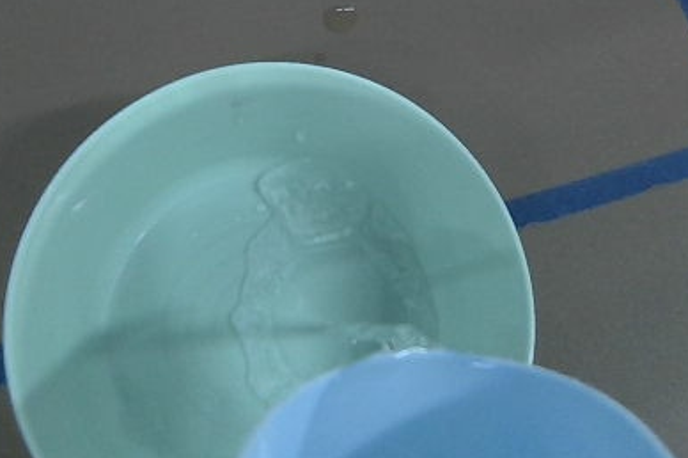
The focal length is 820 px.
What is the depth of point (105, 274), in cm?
21.2
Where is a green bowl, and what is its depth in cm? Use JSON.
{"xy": [270, 224], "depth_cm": 23.2}
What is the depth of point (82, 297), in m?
0.20
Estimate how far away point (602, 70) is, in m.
0.28
